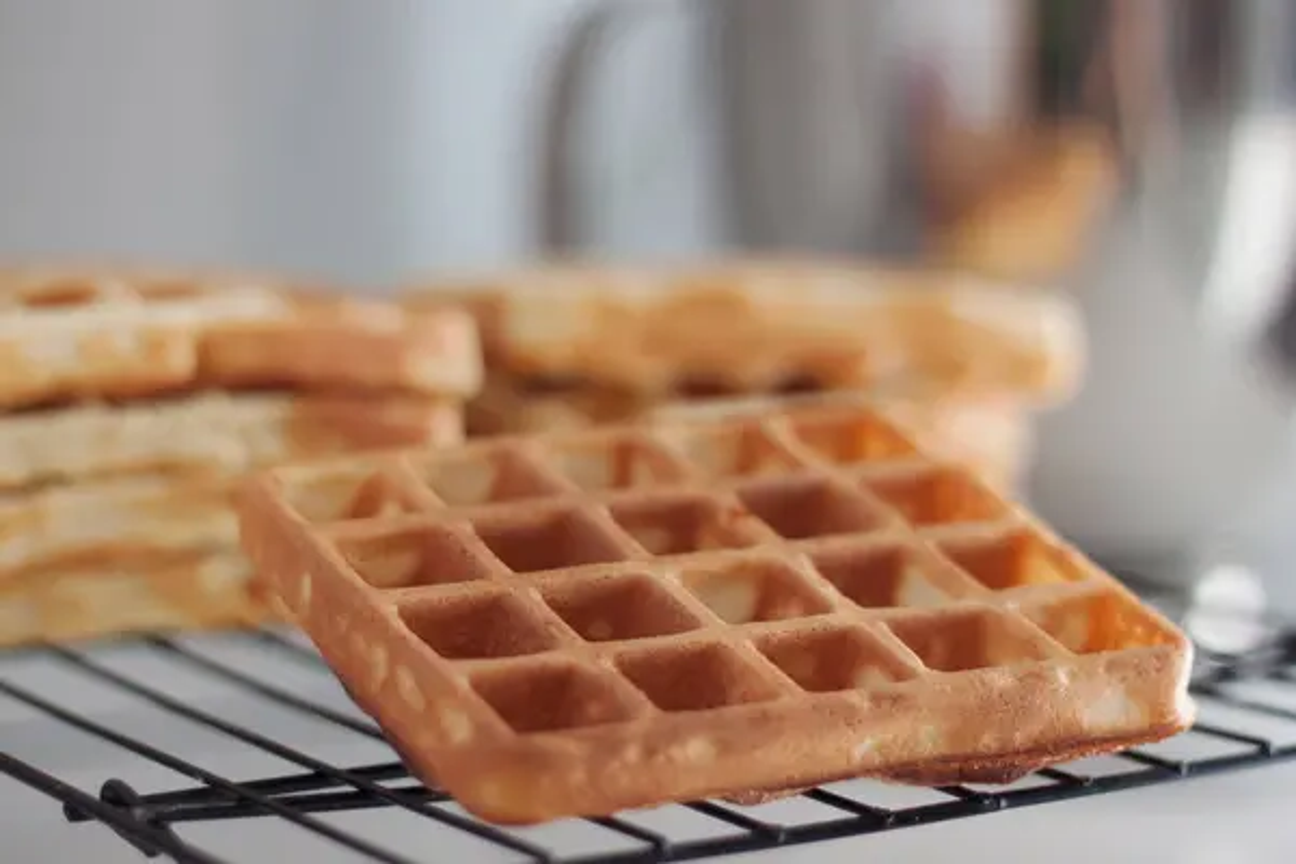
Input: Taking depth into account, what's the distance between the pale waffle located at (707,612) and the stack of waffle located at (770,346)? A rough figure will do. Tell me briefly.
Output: About 6 inches, straight-line.
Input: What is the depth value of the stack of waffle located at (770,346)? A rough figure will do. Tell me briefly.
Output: Close to 24 inches.
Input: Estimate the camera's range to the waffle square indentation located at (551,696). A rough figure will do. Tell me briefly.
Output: Maybe 17 inches.
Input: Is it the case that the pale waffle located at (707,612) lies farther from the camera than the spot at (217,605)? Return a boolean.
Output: false
